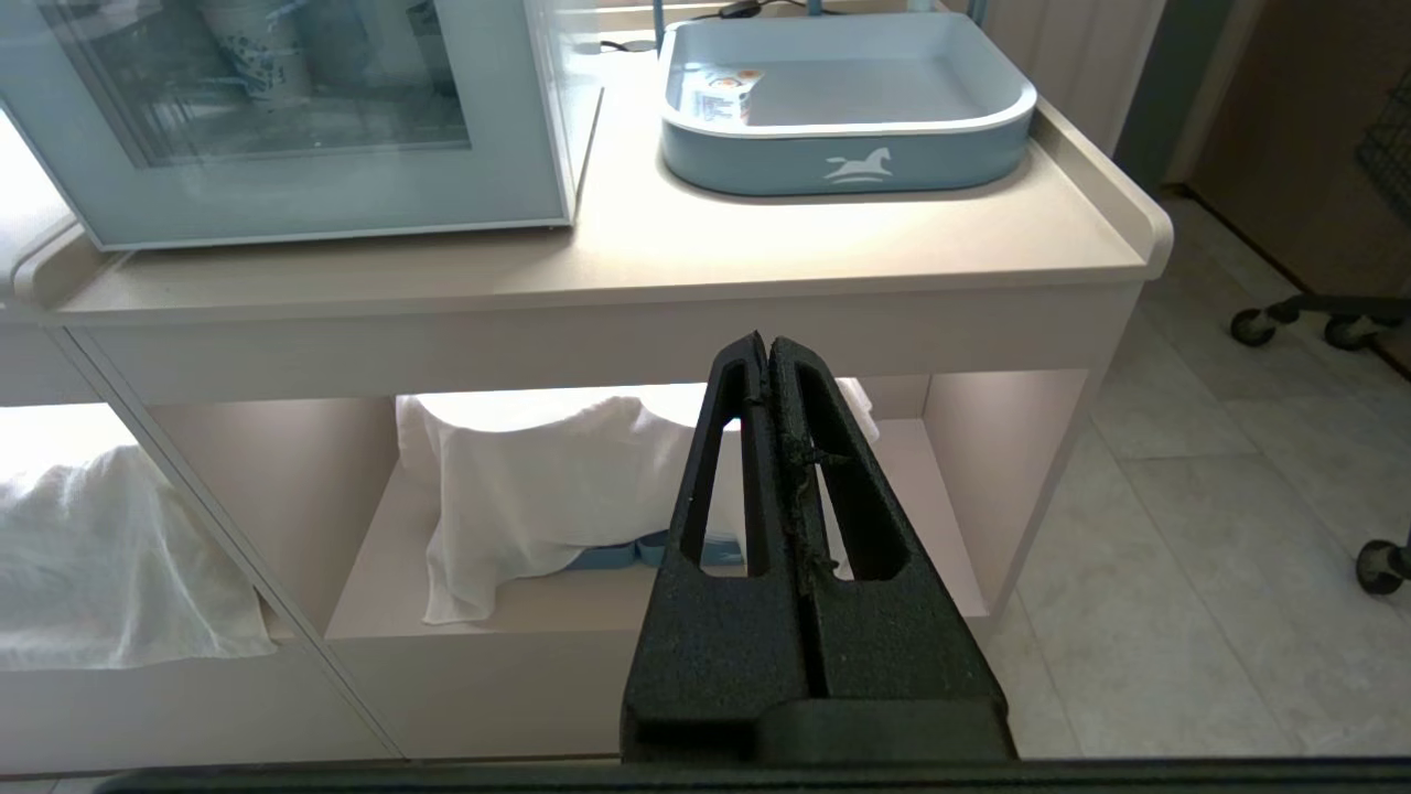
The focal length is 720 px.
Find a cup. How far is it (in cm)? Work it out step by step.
Location: (271, 75)
Opposite edges: (224, 56), (301, 44)
Size in pixels = √((301 - 224)² + (56 - 44)²) = 78 px
True size ≈ 5.4 cm
Depth = focal length × true size / size in pixels = 720 × 5.4 / 78 = 49.8 cm
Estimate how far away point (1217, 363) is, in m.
1.71
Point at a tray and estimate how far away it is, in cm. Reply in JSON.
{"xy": [889, 100], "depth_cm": 77.2}
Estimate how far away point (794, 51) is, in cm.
84.7
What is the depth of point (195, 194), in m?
0.54
